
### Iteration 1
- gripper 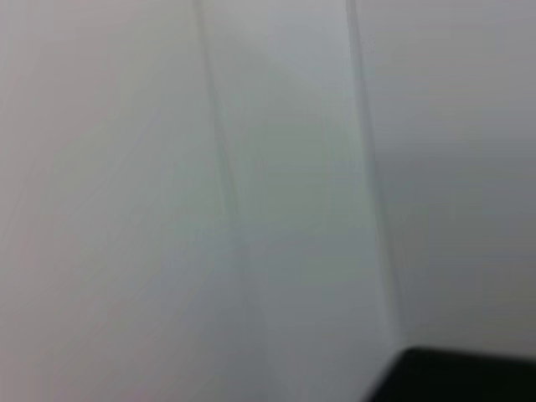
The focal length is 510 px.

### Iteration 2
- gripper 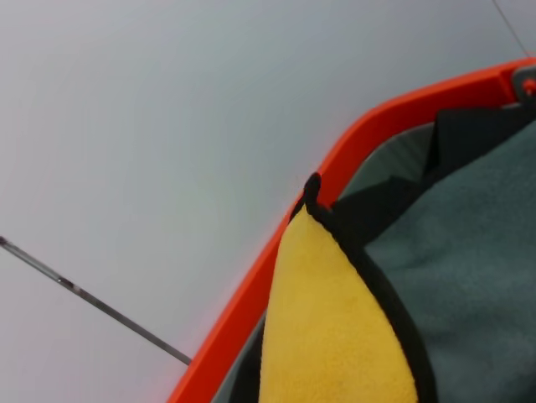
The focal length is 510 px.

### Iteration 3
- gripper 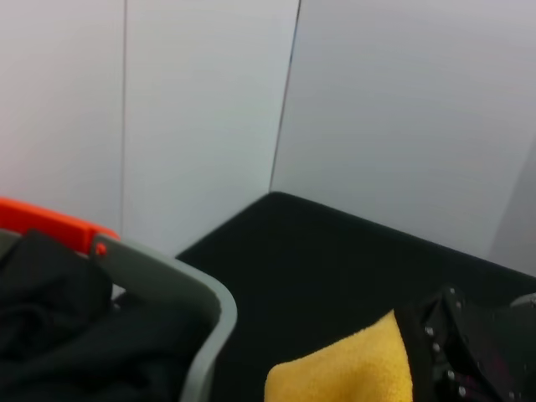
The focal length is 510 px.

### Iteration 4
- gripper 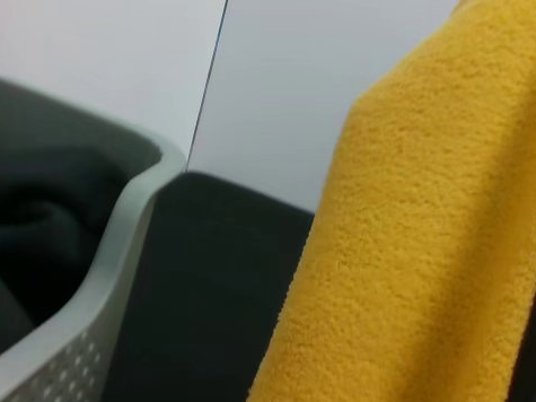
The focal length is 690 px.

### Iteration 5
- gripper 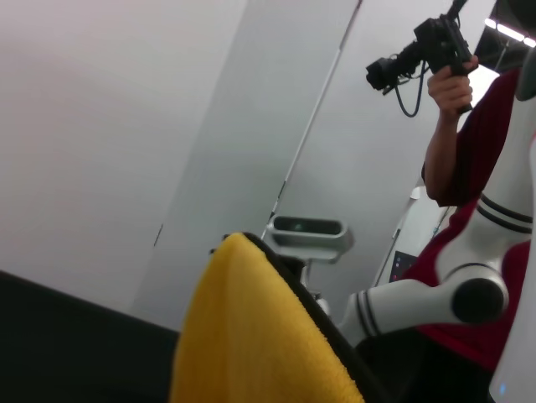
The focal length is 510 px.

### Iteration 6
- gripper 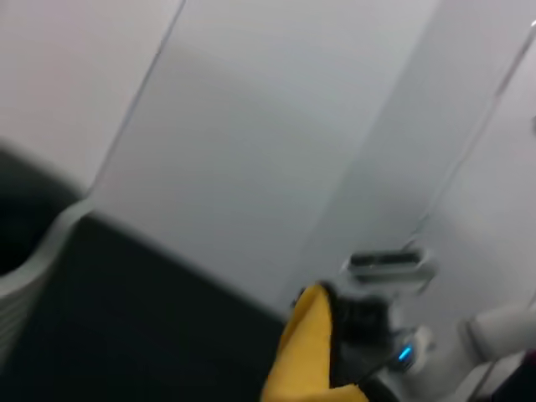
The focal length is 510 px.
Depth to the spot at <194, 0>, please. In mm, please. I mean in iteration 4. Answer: 747 millimeters
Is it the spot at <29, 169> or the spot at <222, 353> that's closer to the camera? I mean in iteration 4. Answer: the spot at <29, 169>
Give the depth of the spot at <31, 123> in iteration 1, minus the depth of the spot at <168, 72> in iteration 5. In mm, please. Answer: -460 millimeters
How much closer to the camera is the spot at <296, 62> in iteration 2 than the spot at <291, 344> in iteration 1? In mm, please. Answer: 269 millimeters
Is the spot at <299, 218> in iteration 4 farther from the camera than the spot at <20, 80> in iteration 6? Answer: yes
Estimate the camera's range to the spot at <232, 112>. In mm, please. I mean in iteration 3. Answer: 728 millimeters
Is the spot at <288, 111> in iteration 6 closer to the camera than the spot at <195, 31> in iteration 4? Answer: no
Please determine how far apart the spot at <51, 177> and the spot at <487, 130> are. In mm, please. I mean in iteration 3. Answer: 614 millimeters
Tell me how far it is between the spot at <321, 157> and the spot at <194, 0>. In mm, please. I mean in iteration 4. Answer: 245 millimeters
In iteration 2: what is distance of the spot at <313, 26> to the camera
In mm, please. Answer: 367 millimeters
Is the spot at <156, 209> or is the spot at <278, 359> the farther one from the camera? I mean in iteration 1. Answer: the spot at <278, 359>
